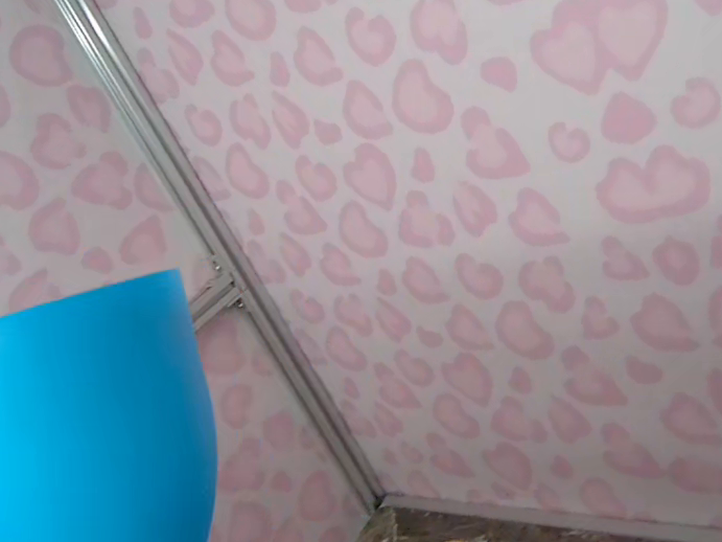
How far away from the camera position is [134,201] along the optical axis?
0.94 m

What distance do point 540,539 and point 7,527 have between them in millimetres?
748

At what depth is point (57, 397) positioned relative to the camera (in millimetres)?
203

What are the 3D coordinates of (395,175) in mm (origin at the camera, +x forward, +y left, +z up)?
(763, -41, 98)

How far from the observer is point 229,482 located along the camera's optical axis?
0.99 meters

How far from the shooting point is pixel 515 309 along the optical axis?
75.8 centimetres

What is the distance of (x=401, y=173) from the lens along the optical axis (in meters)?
0.76

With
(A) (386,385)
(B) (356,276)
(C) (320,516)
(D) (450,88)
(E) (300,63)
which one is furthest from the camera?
(C) (320,516)

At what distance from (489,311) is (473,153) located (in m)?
0.18

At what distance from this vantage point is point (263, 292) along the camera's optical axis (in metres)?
1.02

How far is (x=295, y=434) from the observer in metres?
1.06

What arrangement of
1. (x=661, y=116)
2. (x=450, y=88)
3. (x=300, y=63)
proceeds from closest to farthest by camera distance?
(x=661, y=116), (x=450, y=88), (x=300, y=63)

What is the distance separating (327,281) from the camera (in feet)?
3.05

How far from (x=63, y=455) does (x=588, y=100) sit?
506 millimetres

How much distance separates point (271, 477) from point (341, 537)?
16.1 centimetres

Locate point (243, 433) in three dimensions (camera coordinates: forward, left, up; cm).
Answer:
(101.0, 15.8, -21.1)

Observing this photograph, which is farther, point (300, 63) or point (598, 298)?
point (300, 63)

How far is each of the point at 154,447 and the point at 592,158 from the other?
0.50 metres

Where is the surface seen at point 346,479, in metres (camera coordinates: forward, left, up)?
(1.113, 0.017, -0.302)

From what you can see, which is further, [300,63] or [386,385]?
[386,385]

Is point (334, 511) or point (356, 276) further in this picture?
point (334, 511)

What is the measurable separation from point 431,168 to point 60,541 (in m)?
0.57

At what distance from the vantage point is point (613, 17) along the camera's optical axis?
53.7cm
